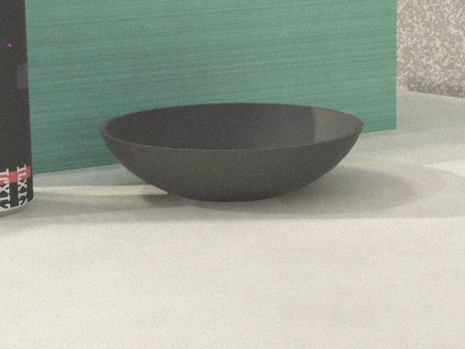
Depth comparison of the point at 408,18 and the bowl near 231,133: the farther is the point at 408,18.
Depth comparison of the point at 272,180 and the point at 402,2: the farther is the point at 402,2.
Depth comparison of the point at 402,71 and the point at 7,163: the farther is the point at 402,71.
